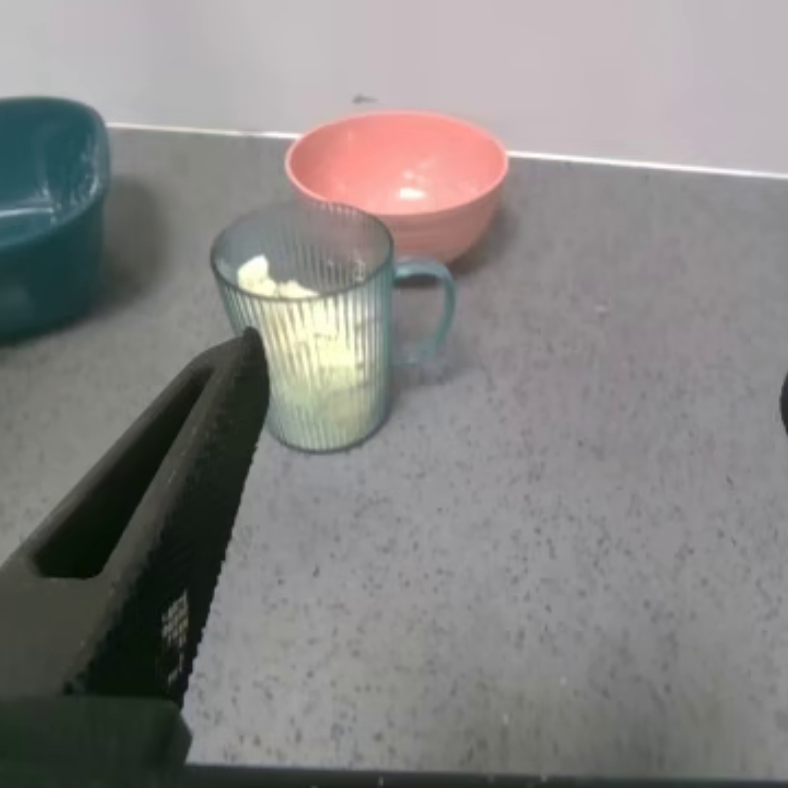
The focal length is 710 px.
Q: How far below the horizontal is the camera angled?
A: 44°
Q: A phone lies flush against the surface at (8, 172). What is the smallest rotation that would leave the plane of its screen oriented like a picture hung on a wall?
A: 13°
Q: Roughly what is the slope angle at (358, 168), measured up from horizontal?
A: 62°
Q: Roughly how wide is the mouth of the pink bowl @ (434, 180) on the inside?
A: 0.135 m
